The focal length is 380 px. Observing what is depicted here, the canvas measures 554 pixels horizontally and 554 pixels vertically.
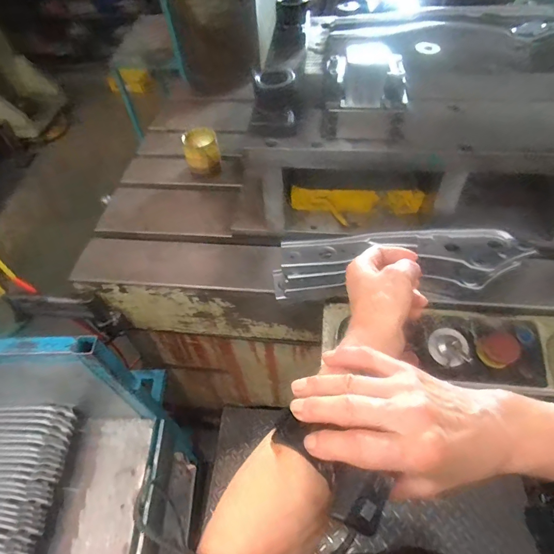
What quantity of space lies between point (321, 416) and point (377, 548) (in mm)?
1110

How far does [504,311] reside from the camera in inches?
27.73

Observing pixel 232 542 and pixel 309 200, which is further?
pixel 309 200

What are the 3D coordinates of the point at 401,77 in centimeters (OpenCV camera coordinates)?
(20.1, -32.0, 61.3)

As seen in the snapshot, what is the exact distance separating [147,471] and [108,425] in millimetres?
170

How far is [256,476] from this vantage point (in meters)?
0.269

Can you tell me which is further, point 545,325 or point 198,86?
point 198,86

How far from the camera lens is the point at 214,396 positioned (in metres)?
1.325

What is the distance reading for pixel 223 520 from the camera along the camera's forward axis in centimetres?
25.5

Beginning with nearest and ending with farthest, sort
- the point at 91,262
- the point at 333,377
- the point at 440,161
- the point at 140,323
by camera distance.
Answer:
1. the point at 333,377
2. the point at 440,161
3. the point at 91,262
4. the point at 140,323

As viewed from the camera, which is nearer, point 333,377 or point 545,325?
point 333,377

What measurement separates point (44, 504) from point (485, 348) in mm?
991

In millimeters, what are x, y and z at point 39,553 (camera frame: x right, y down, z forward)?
(-515, 599, 825)

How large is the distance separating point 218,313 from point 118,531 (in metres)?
0.564

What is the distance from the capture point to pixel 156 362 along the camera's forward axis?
1.116 metres

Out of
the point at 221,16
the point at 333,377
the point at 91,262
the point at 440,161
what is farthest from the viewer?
the point at 221,16

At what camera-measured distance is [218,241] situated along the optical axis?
805 millimetres

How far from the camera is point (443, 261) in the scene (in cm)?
65.1

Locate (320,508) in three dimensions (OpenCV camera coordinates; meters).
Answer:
(0.030, 0.161, 0.265)

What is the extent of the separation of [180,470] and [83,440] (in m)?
0.547

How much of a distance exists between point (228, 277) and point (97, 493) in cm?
63.5

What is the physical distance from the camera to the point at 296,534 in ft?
0.822

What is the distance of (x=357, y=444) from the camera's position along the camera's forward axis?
0.791 feet
